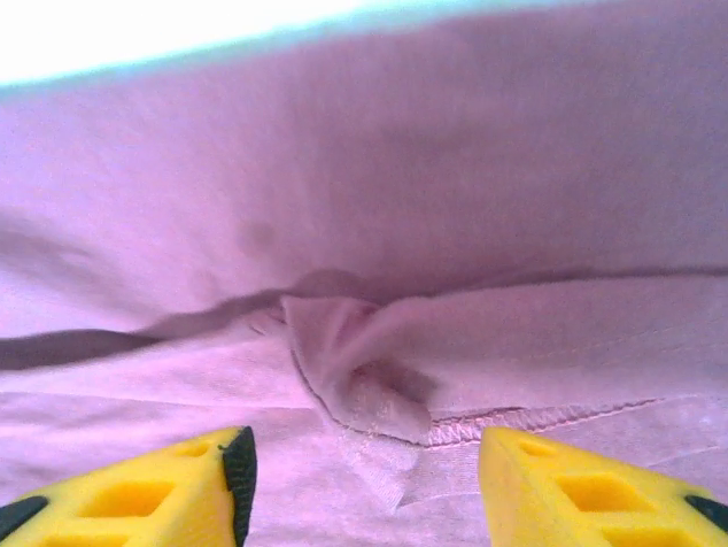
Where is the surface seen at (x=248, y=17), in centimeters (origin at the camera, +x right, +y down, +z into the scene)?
(-3.6, -8.0, 14.1)

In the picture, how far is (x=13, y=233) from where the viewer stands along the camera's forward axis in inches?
6.79

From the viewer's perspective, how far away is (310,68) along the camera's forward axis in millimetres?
140

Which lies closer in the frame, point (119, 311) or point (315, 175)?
point (315, 175)

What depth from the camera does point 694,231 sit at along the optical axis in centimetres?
12.5

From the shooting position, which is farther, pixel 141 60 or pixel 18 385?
pixel 18 385

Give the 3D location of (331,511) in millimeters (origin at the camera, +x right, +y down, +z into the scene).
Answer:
(-12, 87, 163)

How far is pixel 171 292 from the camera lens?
0.161 metres

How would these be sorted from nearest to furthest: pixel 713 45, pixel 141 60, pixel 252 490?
pixel 252 490 → pixel 713 45 → pixel 141 60

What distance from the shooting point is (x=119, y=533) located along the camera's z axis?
5.7cm

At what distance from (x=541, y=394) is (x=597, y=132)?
0.077 m

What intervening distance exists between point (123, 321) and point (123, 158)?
59 mm

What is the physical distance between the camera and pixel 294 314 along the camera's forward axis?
0.143 metres

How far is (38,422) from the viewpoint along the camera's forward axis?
0.605ft

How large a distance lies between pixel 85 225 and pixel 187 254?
0.140ft

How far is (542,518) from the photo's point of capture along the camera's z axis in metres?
0.062

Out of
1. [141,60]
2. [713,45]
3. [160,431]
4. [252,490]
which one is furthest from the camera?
[160,431]

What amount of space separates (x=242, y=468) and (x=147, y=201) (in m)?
0.110

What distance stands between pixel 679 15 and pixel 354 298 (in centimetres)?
11.9

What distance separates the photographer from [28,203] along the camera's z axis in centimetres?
16.9

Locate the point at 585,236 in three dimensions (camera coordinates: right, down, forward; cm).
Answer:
(6.4, -1.1, 13.1)

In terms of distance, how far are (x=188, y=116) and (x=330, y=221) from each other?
2.35 inches

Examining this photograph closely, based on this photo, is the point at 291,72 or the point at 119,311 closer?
the point at 291,72
